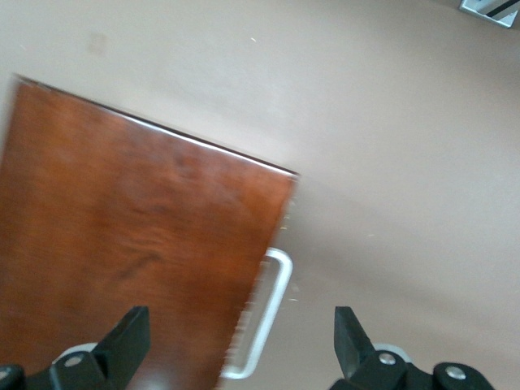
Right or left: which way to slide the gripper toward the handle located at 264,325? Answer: right
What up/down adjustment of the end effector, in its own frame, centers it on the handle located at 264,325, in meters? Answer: down by 0.182 meters
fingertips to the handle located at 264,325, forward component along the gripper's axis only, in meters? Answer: 0.349 meters
